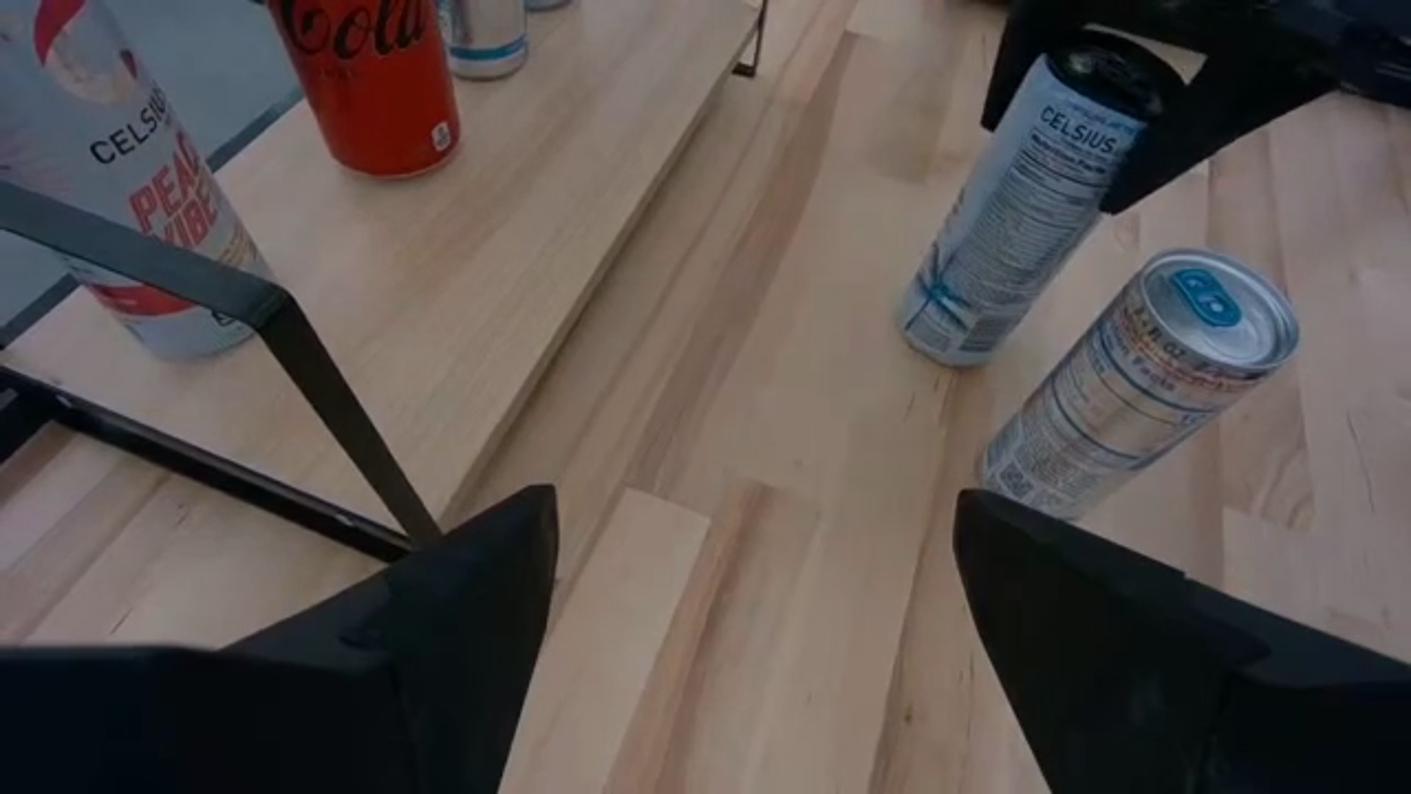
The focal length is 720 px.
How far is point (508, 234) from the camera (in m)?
0.346
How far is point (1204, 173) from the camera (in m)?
0.498
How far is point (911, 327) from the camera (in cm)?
38.2
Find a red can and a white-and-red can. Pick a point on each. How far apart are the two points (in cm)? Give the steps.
Red can: at (360, 43), depth ≈ 29.3 cm
White-and-red can: at (100, 153), depth ≈ 21.5 cm
Offset in the image plane ≈ 8.4 cm
Depth offset = 29.3 − 21.5 = 7.8 cm
Total distance = √(offset in the image plane² + depth offset²) = √(8.4² + 7.8²) = 11.5 cm
